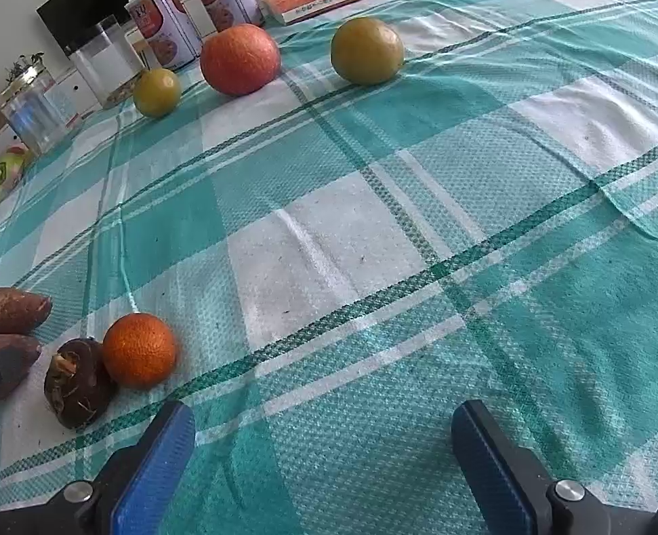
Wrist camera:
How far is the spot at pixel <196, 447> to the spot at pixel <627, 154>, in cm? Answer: 22.9
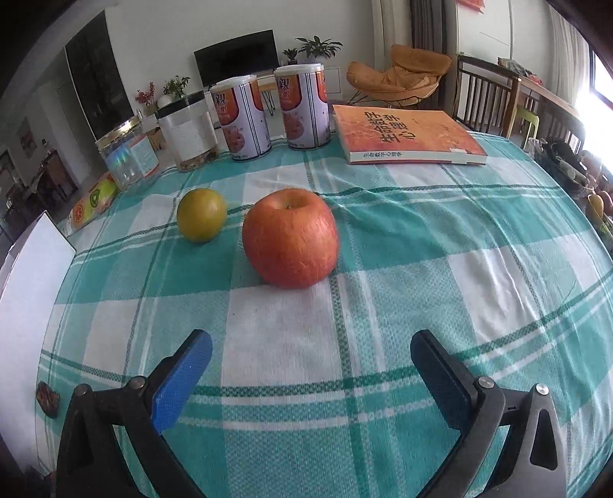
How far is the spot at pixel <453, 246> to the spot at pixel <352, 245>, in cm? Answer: 8.7
